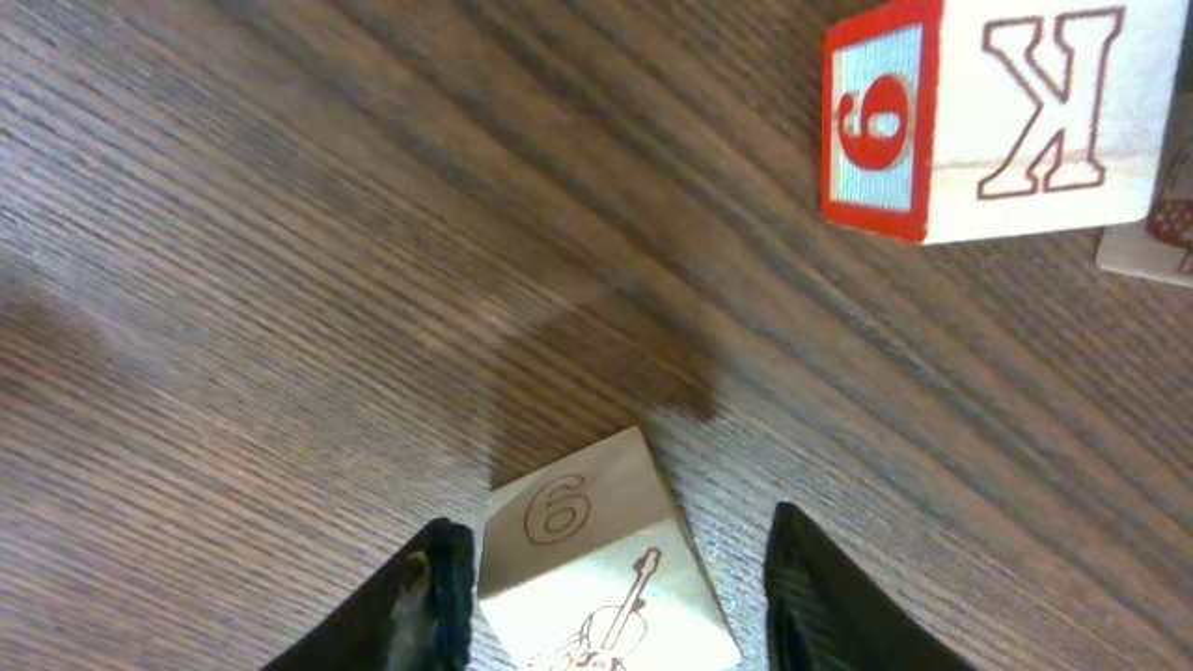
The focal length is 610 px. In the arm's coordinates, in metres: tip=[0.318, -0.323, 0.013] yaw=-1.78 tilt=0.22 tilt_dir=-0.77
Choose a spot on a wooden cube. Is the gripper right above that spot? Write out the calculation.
Wooden cube: at (599, 602)
Spot straight below the gripper: (590, 551)
Gap right in the picture ≈ 0.001 m
Gap up in the picture ≈ -0.003 m
Picture right, in the arm's axes = (cos(yaw), sin(yaw)) = (cos(-1.78), sin(-1.78)) = (-0.208, -0.978)
Picture up, in the arm's axes = (-sin(yaw), cos(yaw)) = (0.978, -0.208)
Move = gap right · picture right + gap up · picture up = 0.001 · (-0.208, -0.978) + (-0.003) · (0.978, -0.208) = (-0.003, 0.000) m
Goal = tip + move = (0.318, -0.323) + (-0.003, 0.000) = (0.315, -0.323) m
Distance to move = √((-0.003)² + 0.000²) = 0.003 m
Lined up (within 0.02 m)? 0.003 < 0.02, so yes
